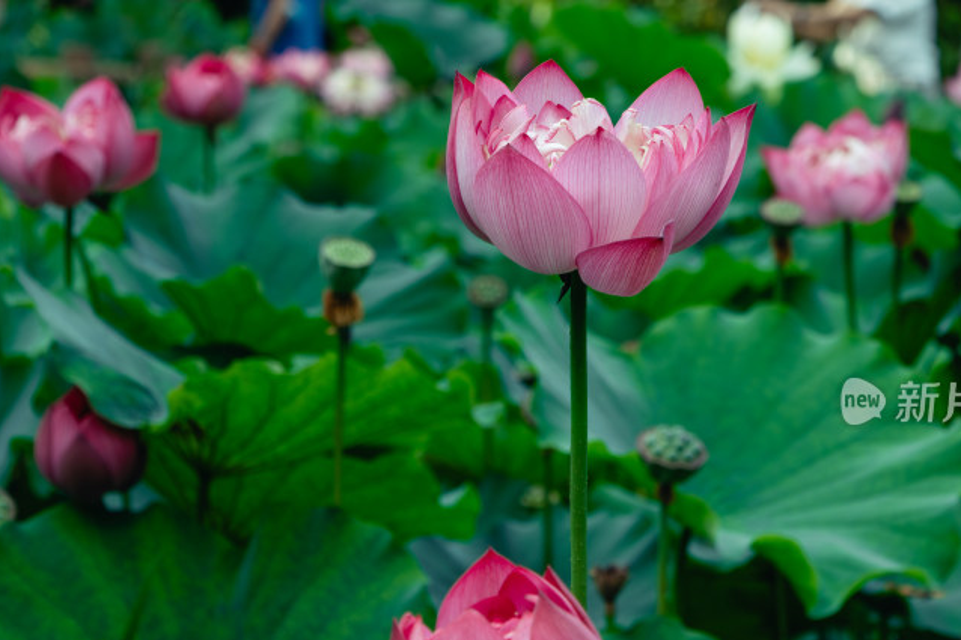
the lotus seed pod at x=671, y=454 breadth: 6cm
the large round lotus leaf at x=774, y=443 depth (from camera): 179cm
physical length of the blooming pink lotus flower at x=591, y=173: 17cm
